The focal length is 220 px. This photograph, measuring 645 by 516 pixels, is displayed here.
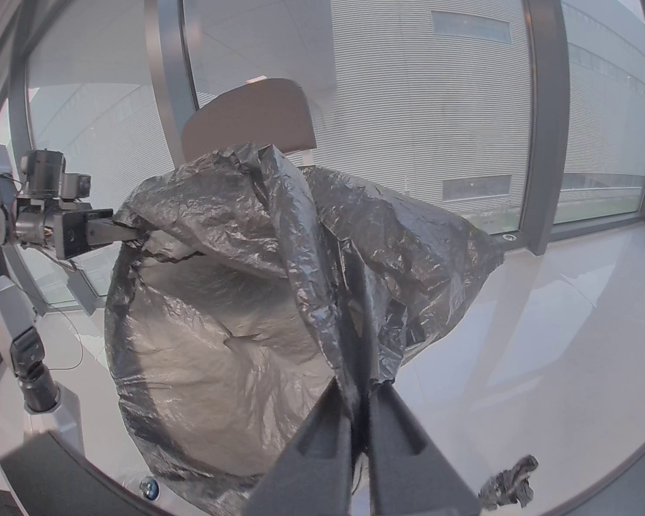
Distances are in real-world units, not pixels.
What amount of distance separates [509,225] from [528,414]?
0.90 m

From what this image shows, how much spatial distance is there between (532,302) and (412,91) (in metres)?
0.93

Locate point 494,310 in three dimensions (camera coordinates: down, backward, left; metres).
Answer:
(0.196, -0.665, -0.620)

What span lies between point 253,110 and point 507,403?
1.00m

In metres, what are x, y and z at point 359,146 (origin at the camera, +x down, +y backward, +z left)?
(-0.431, -0.806, -0.134)

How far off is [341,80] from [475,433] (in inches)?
45.43

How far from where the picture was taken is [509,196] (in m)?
0.82

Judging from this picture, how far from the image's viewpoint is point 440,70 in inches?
24.02

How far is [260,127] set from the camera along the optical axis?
1.717 ft

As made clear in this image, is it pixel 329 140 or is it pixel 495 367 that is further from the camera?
pixel 329 140

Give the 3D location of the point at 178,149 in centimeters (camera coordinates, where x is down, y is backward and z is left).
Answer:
(-36.8, -67.7, 50.8)

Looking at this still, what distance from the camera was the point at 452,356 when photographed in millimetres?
579

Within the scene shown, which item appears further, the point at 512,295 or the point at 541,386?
the point at 512,295

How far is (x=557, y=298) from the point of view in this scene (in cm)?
58.2

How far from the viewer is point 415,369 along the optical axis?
0.58 meters

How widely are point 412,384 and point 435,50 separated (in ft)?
3.73

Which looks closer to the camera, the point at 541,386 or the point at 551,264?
the point at 541,386

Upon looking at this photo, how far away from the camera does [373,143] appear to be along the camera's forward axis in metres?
0.79

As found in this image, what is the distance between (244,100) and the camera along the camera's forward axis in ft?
1.64

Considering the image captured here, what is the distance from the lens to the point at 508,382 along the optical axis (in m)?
0.45

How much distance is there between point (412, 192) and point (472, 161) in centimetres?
29.6
